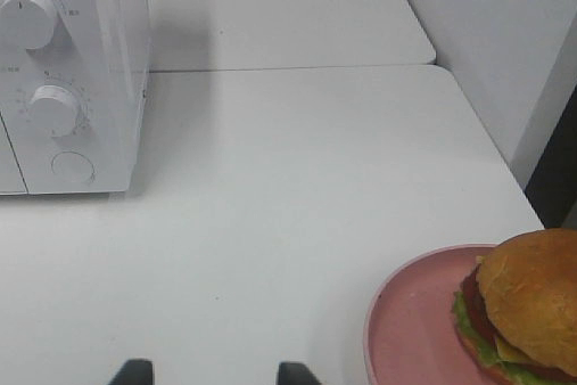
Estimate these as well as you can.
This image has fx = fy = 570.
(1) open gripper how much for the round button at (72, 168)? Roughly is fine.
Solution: 0.03 meters.
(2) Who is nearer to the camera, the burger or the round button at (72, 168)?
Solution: The burger.
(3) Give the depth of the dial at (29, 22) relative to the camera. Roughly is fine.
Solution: 0.35 meters.
